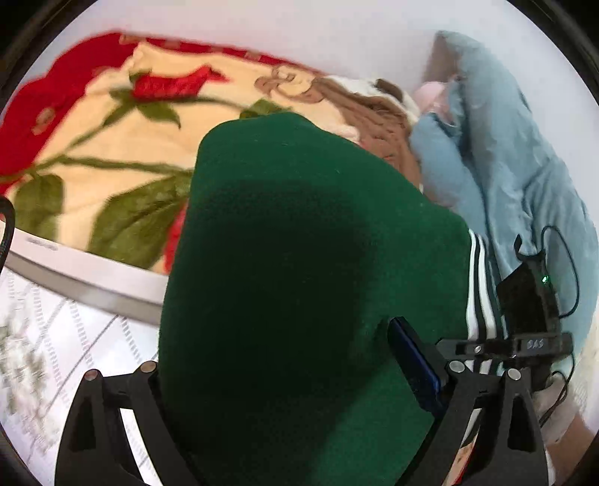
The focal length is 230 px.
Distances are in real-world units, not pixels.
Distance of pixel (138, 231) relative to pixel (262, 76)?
approximately 397 millimetres

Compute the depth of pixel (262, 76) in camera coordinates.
approximately 366 millimetres

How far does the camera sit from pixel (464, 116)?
approximately 349 millimetres

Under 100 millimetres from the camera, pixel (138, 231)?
no

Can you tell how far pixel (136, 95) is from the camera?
approximately 222 millimetres

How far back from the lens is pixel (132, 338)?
approximately 154 millimetres

